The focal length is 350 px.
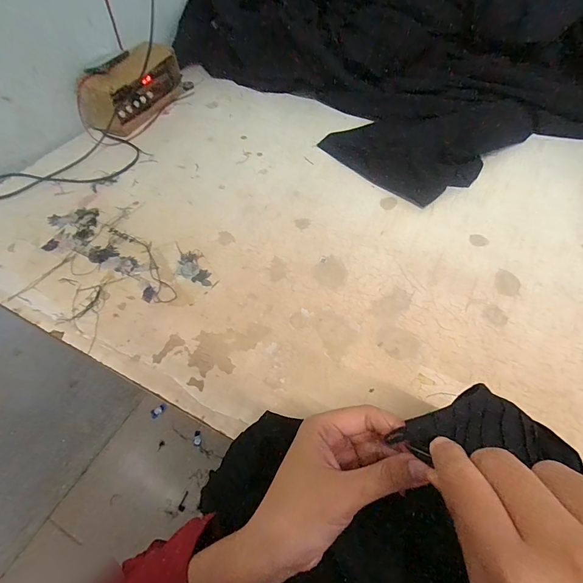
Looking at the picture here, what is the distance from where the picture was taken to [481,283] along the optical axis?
42.2cm

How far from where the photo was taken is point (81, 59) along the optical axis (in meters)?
0.571

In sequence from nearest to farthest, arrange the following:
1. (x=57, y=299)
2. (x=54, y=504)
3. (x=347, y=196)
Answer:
(x=57, y=299) < (x=347, y=196) < (x=54, y=504)

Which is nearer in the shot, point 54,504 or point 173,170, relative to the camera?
point 173,170

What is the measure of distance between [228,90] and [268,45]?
11.1cm

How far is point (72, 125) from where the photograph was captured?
615mm

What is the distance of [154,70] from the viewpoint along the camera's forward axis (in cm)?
62.6

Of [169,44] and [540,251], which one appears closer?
[540,251]

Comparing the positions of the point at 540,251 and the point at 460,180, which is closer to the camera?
the point at 540,251

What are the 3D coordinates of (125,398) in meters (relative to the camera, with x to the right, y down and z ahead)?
(-0.472, 0.304, 1.000)

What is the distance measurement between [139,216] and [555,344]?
53.5cm

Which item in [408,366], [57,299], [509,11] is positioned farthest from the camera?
[509,11]

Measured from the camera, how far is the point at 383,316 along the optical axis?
1.303 ft

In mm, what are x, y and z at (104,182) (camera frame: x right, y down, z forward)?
(-285, -166, 537)

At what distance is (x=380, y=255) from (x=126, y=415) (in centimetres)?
93.0

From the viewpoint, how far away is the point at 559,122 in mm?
602

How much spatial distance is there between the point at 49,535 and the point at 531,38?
5.062 ft

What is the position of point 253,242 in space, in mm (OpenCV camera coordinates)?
(-51, -65, 466)

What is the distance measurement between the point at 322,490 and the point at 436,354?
0.221 meters

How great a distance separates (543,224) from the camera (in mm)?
475

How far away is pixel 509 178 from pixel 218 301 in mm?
470

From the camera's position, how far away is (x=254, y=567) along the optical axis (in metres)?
0.196

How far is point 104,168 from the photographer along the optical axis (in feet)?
1.804
